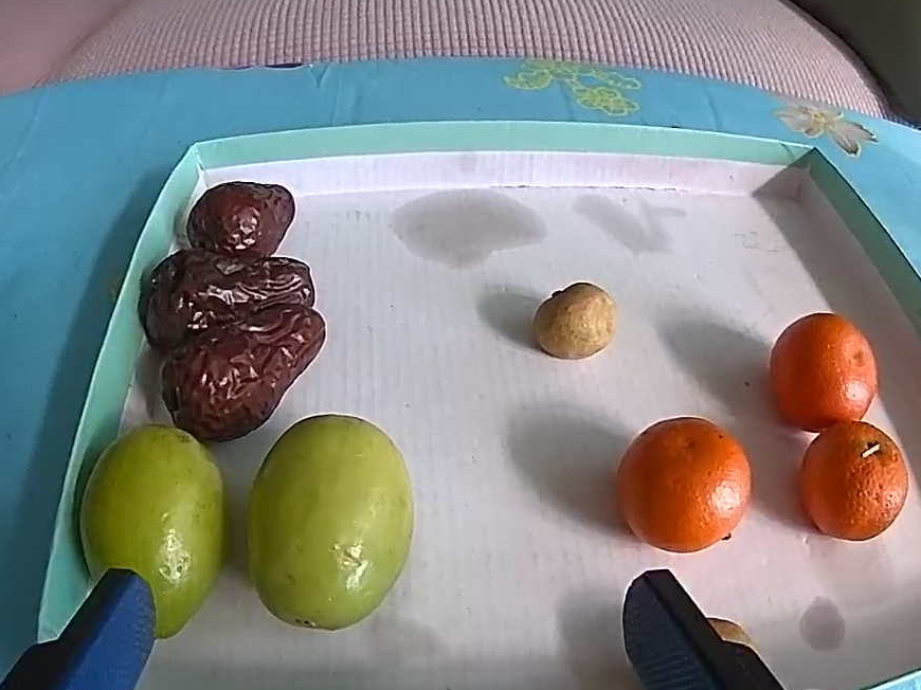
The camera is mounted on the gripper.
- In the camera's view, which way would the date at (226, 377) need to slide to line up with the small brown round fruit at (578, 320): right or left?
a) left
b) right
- b)
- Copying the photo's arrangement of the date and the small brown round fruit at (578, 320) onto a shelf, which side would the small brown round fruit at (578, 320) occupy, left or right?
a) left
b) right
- b)
